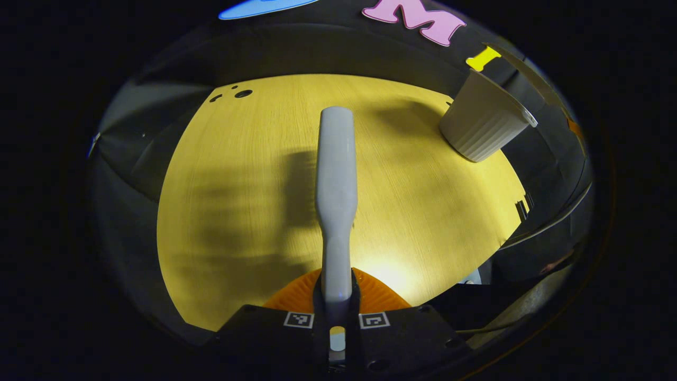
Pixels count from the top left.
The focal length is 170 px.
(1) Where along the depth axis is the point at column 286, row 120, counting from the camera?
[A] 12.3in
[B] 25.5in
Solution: [A] 12.3in
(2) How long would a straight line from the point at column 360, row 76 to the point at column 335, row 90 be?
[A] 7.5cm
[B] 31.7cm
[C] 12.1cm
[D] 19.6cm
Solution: [D] 19.6cm
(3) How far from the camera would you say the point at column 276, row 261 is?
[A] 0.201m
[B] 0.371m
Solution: [A] 0.201m
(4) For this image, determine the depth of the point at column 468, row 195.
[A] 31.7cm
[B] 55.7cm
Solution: [A] 31.7cm
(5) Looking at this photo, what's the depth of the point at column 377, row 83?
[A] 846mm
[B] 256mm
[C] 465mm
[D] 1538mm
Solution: [C] 465mm
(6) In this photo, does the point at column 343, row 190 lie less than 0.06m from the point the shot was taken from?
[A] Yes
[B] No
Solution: [B] No
